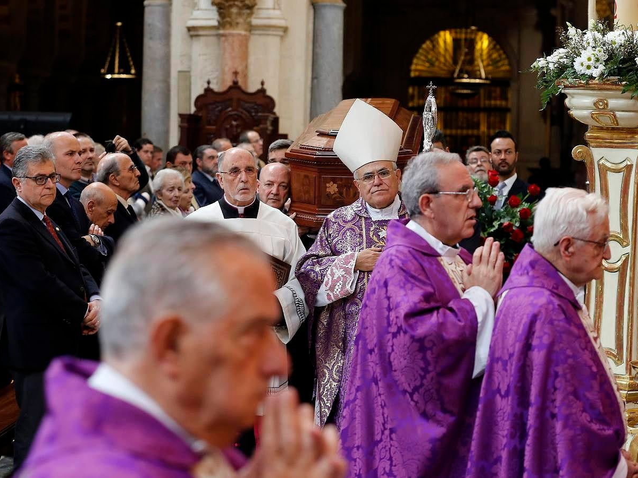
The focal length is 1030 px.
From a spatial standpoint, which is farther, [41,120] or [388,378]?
[41,120]

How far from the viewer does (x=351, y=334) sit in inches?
179

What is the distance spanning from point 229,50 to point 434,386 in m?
9.42

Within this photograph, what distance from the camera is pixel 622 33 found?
4058 mm

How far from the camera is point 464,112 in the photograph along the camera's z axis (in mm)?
21988

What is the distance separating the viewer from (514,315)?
2904mm

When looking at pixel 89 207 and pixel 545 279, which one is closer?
pixel 545 279

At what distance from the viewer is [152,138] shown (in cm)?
1281

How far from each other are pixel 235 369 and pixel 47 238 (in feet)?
11.1

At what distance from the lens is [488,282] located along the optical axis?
324 centimetres

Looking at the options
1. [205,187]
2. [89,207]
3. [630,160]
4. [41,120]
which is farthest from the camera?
[41,120]

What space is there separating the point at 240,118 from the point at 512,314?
8.54 metres

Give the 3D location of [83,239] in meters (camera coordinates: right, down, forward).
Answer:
(-1.18, 0.00, 5.16)

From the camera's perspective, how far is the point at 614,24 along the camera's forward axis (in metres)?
4.23

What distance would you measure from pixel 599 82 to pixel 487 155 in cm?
374

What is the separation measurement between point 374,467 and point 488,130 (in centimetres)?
1904

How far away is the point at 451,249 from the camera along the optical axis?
3360mm

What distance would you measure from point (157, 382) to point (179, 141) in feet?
32.7

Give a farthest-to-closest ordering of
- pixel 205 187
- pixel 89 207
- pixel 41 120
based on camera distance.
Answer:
pixel 41 120 > pixel 205 187 > pixel 89 207

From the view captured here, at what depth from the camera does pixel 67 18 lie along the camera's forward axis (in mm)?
18439

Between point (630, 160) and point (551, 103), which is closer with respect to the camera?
point (630, 160)

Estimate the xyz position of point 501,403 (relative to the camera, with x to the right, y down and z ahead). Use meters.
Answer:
(0.52, 0.47, 2.95)

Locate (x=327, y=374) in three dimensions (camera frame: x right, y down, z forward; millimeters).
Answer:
(39, 609, 4641)
